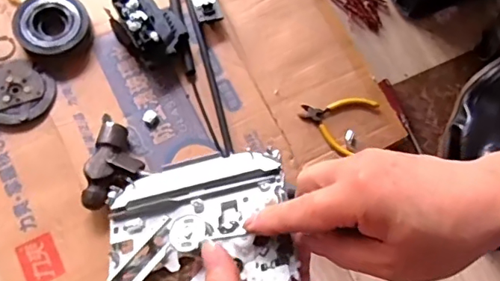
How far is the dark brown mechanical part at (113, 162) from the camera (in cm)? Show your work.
Edges: (122, 124), (90, 210)
True size ≈ 12.7 cm
Size in pixels = √((122 − 90)² + (210 − 124)²) = 92 px
Focal length ≈ 510 px
Distance = focal length × true size / size in pixels = 510 × 12.7 / 92 = 70.4 cm
